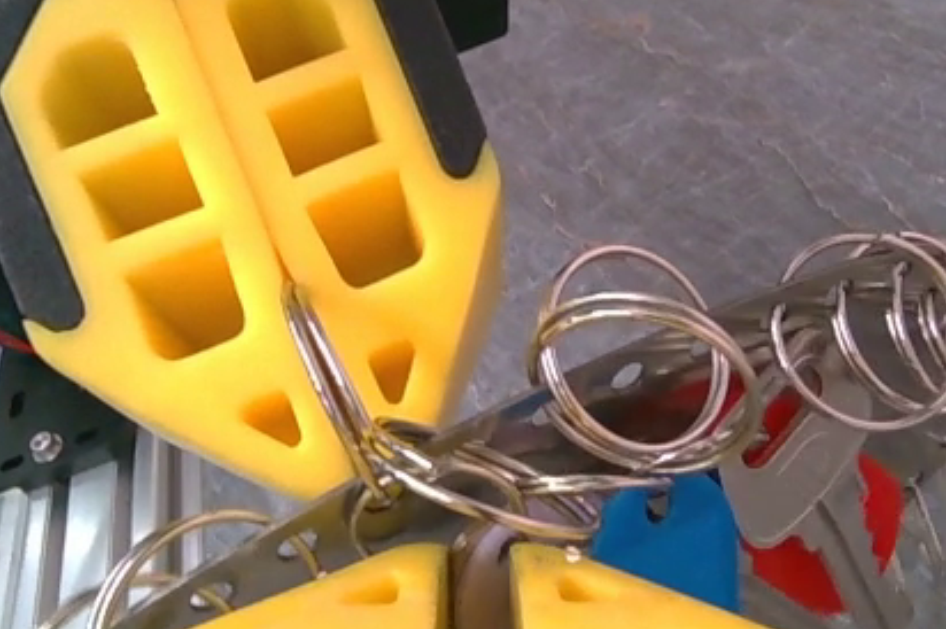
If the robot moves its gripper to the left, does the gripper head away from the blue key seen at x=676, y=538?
Yes.
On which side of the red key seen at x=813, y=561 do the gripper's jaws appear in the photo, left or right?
Left.
